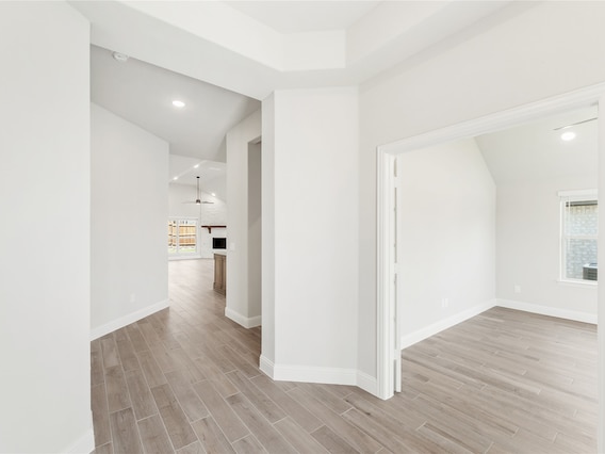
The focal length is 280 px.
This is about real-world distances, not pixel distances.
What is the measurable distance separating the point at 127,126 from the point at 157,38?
2801 millimetres

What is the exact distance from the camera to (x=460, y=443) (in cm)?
185

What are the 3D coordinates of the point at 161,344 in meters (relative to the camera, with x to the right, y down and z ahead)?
(-1.74, 1.45, 3.47)

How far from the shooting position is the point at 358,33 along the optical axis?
2.20 meters

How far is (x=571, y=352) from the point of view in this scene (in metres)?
3.22

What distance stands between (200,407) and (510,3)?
3484 millimetres

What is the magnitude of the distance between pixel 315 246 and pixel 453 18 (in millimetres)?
1951

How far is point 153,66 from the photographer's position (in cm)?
269

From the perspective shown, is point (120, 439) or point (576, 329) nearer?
point (120, 439)

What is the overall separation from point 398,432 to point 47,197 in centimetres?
268

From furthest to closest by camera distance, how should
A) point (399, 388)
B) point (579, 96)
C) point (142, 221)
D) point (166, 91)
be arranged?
1. point (142, 221)
2. point (166, 91)
3. point (399, 388)
4. point (579, 96)

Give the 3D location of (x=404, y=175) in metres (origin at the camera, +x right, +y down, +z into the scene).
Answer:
(1.27, -0.64, 3.43)

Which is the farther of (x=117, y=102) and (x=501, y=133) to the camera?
(x=501, y=133)

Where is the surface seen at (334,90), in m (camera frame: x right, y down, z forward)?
(0.31, -1.29, 2.63)

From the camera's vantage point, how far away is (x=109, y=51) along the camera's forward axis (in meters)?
2.41

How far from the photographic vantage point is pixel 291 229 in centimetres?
270

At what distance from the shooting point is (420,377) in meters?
2.70

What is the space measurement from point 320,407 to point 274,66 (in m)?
2.83

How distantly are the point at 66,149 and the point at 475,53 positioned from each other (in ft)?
8.45

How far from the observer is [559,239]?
15.1 feet

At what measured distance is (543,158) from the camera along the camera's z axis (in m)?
4.44

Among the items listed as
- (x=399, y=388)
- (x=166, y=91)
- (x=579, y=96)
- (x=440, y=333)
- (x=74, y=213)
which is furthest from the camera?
(x=440, y=333)

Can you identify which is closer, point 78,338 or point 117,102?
point 78,338
